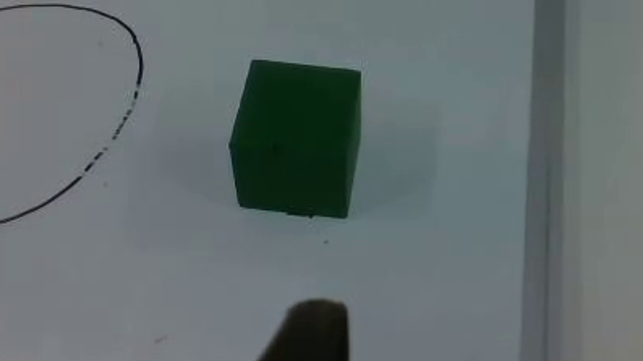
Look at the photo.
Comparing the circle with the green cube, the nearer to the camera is the green cube.
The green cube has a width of 5 centimetres.
